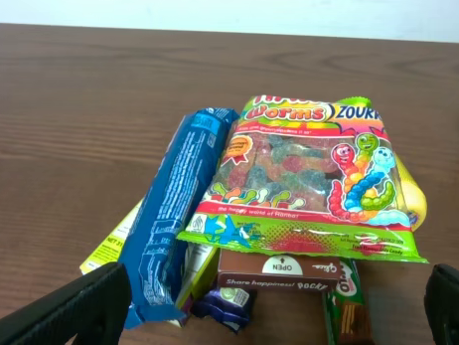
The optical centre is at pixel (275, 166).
**how far away is the blue snack packet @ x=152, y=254 from the gripper's fingertips in x, y and z? use centimeters and camera axes x right, y forward, z up, measuring from the fingertips.**
(-6.9, 8.7, -1.6)

